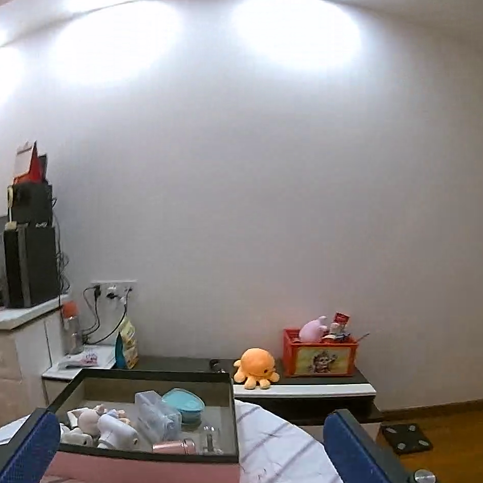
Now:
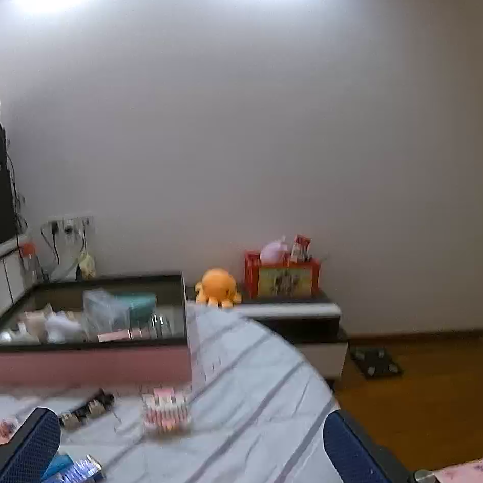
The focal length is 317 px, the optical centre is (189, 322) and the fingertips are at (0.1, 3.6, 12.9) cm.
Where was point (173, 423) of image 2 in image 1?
out of view
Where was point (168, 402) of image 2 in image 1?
out of view
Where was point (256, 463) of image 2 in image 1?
out of view
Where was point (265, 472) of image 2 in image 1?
out of view
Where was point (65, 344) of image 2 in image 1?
[120, 451]
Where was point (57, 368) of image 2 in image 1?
[110, 470]
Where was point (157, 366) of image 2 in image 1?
[208, 479]
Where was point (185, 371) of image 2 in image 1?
out of view
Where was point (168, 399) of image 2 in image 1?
out of view
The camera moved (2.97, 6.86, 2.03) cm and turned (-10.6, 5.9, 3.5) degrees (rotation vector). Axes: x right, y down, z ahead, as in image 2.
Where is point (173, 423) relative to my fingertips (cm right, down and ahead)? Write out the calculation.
Same point in image 1: out of view, so can't triangulate
Depth ≈ 27.2 cm
Right of the camera ≈ -1.4 cm
Down from the camera ≈ 9.0 cm
Offset = (right, down, depth) − fingertips = (-1.4, 9.0, 27.2) − (0.1, 3.6, 12.9) = (-1.5, 5.4, 14.3) cm
Would the fingertips close on that exact spot? no
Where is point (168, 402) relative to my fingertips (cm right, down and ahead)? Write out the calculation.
Same point in image 1: out of view, so can't triangulate
Depth ≈ 28.7 cm
Right of the camera ≈ -1.9 cm
Down from the camera ≈ 7.5 cm
Offset = (right, down, depth) − fingertips = (-1.9, 7.5, 28.7) − (0.1, 3.6, 12.9) = (-2.0, 3.9, 15.8) cm
Would the fingertips close on that exact spot? no
